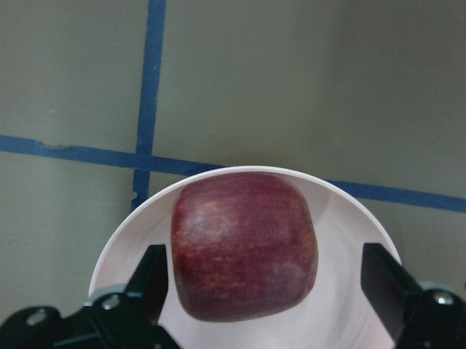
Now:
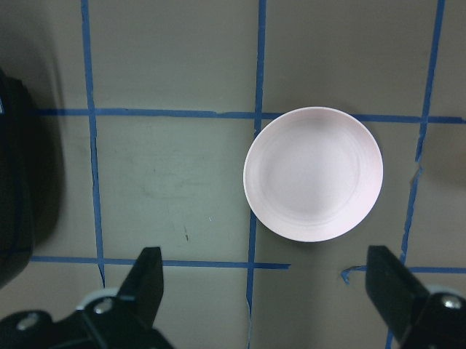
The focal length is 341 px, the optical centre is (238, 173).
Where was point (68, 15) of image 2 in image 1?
out of view
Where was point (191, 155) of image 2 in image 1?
out of view
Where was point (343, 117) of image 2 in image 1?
[334, 197]
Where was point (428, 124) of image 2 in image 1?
out of view
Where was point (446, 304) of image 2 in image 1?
on the gripper
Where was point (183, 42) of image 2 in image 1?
out of view
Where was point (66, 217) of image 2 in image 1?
out of view
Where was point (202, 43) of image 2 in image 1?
out of view
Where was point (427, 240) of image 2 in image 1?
out of view
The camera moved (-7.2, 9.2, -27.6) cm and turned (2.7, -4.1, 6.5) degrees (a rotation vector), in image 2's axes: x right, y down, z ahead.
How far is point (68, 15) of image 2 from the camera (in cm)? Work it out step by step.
Same point in image 1: out of view, so can't triangulate
Estimated depth ≈ 46.1 cm
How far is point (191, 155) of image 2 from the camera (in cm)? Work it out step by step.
Same point in image 1: out of view, so can't triangulate
Estimated depth ≈ 50.3 cm
